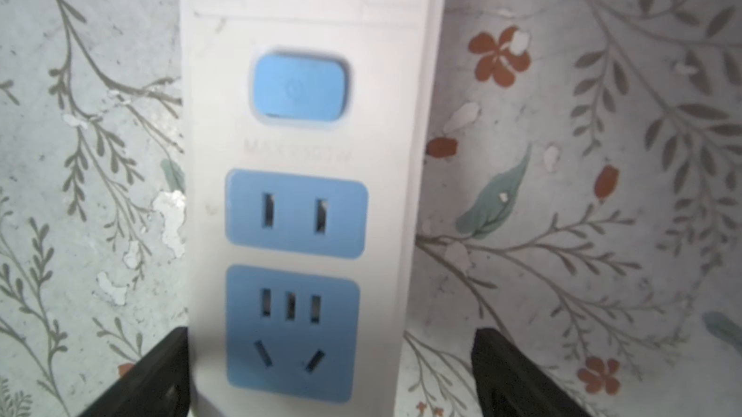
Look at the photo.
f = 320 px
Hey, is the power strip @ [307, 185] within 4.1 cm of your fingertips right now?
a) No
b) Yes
a) No
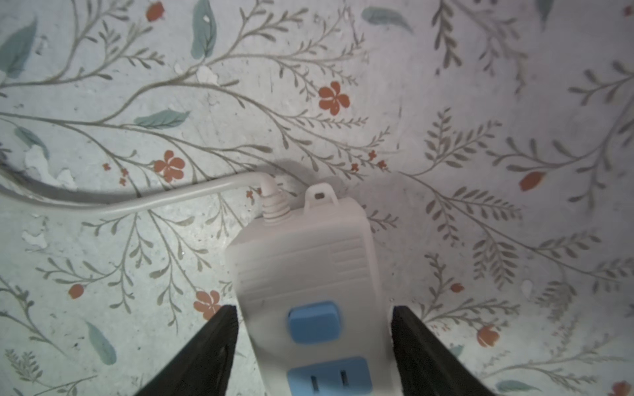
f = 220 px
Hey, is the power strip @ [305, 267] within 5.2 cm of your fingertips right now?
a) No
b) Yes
b) Yes
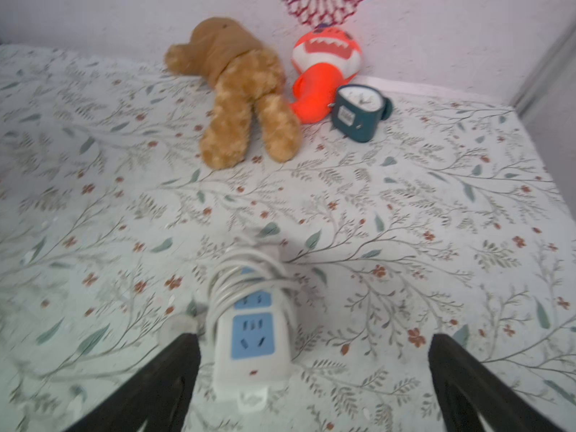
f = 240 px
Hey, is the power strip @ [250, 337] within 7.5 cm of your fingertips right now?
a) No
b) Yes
a) No
